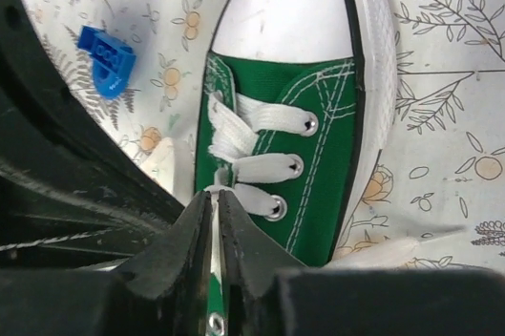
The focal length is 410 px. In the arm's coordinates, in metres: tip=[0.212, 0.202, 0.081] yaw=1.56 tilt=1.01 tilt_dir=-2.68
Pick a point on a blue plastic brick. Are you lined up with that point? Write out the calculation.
Blue plastic brick: pixel (110, 52)
Going straight down, the gripper lands at: (303, 183)
Error right in the image ~ -0.120 m
Error up in the image ~ 0.078 m
Image right, in the arm's axes = (cos(yaw), sin(yaw)) = (cos(1.56), sin(1.56)) = (0.011, 1.000)
Image up, in the arm's axes = (-sin(yaw), cos(yaw)) = (-1.000, 0.011)
Move = error right * image right + error up * image up = -0.120 * (0.011, 1.000) + 0.078 * (-1.000, 0.011) = (-0.079, -0.119) m
New position = tip + move = (0.212, 0.202) + (-0.079, -0.119) = (0.133, 0.083) m
Length of the move = sqrt((-0.079)**2 + (-0.119)**2) = 0.143 m
Lined up (within 0.02 m)? 0.143 >= 0.02, so no
